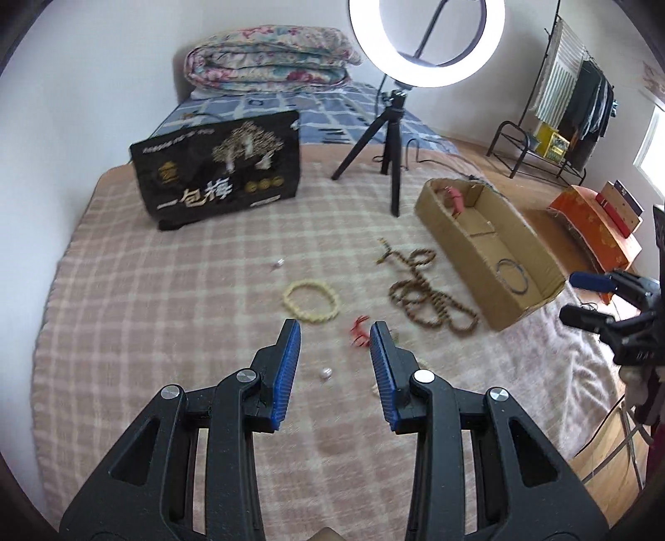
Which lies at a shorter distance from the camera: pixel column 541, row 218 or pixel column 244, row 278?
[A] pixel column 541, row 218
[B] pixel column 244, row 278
B
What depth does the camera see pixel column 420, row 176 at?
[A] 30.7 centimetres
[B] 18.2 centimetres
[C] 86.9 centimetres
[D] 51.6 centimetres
D
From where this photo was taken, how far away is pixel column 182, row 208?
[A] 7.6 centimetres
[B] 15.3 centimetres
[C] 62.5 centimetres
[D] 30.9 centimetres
D
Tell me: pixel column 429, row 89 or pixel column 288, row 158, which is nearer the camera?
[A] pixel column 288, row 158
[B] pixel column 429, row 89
A
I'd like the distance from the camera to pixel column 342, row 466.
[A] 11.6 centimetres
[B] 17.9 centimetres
B
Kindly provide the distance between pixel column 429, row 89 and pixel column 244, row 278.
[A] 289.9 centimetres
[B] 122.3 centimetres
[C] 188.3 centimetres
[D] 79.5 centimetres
C
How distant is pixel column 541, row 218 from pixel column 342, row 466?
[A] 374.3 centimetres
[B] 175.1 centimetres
B
